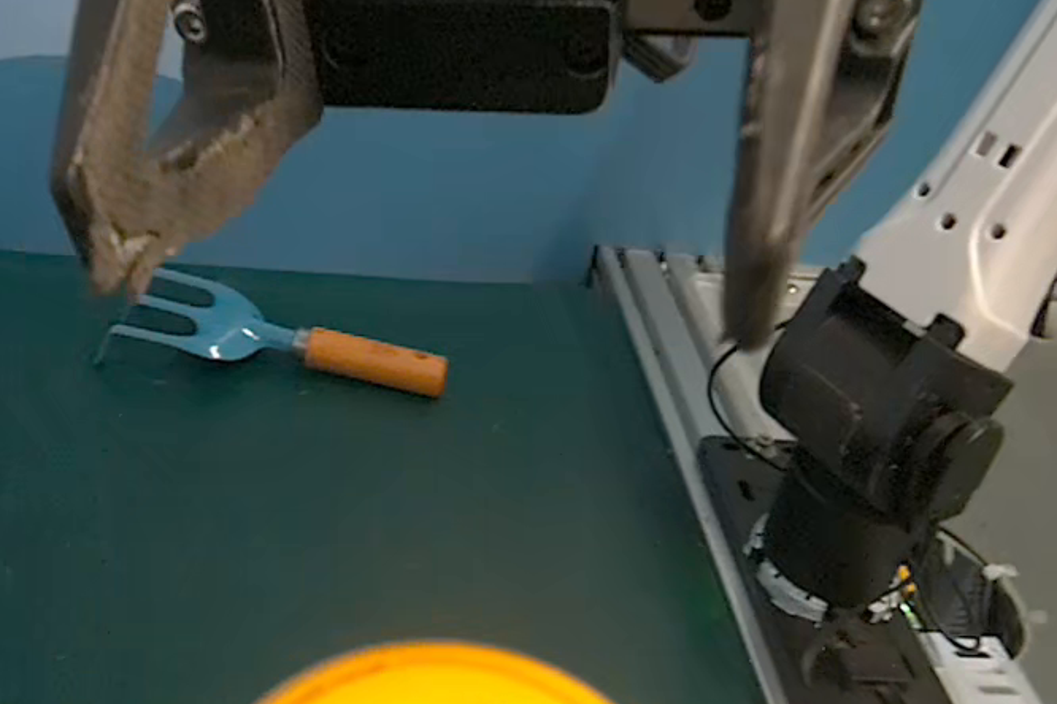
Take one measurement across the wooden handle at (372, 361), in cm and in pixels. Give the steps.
Physical span ≈ 8.1 cm
Endpoints: (303, 344), (447, 379)
Apparent span = √((447 - 303)² + (379 - 344)²) = 148 px
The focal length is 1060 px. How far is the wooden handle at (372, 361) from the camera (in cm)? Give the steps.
Depth = focal length · physical span / apparent span = 1060 · 8.1 / 148 = 58.0 cm
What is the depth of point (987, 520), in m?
0.572
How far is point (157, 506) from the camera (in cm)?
50.3
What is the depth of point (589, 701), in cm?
7.6
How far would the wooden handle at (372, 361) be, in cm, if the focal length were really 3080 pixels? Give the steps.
Depth = focal length · physical span / apparent span = 3080 · 8.1 / 148 = 168.6 cm
